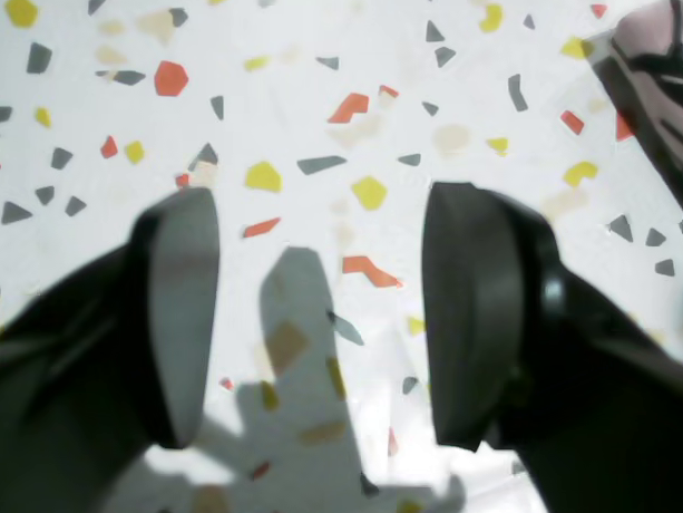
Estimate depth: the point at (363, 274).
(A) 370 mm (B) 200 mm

(B) 200 mm

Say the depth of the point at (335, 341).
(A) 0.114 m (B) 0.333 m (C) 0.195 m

(C) 0.195 m

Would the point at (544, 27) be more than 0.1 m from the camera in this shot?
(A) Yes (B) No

(A) Yes

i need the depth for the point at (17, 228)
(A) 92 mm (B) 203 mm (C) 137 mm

(B) 203 mm

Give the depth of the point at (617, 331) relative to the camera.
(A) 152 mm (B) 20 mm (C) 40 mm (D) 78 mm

(D) 78 mm

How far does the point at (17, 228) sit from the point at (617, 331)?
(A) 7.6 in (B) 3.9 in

(A) 7.6 in

